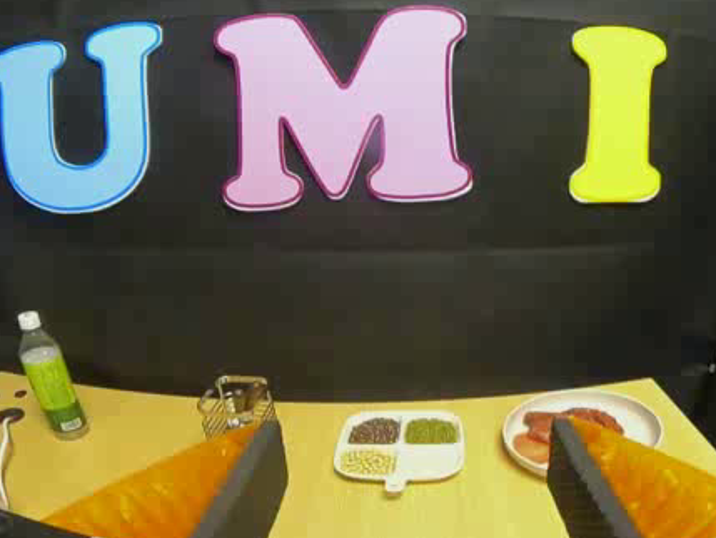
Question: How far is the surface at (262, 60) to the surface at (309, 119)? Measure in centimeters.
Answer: They're about 12.1 cm apart.

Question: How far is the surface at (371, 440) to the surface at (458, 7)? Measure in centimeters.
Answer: They're about 68.8 cm apart.

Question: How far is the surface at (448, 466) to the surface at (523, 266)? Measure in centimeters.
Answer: They're about 36.6 cm apart.

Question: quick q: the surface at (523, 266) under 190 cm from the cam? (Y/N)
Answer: Y

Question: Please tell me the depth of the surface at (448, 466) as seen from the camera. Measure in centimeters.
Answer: About 60.1 cm from the camera.

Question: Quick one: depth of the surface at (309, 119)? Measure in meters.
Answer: The depth is 0.745 m.

